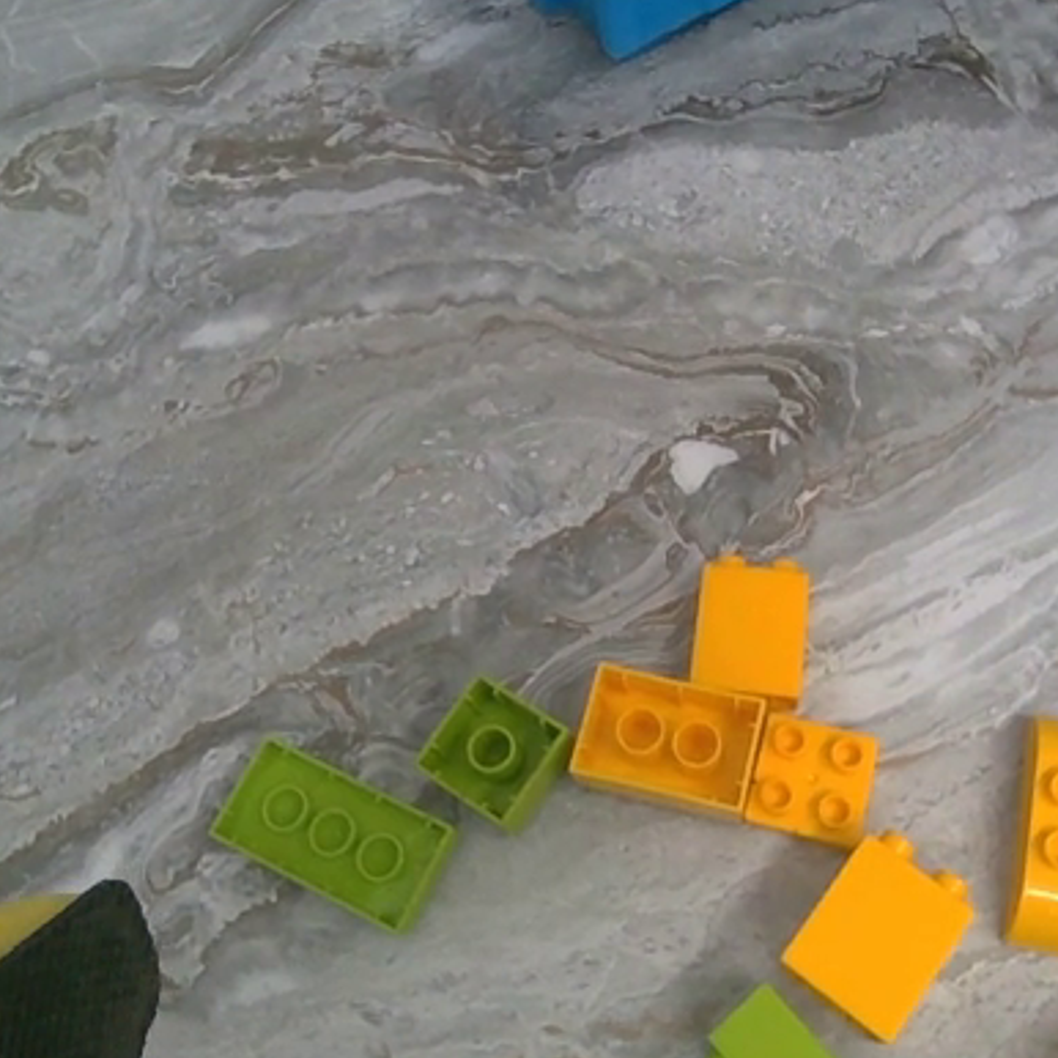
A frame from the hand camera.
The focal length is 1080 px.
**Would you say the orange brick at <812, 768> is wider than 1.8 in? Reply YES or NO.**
NO

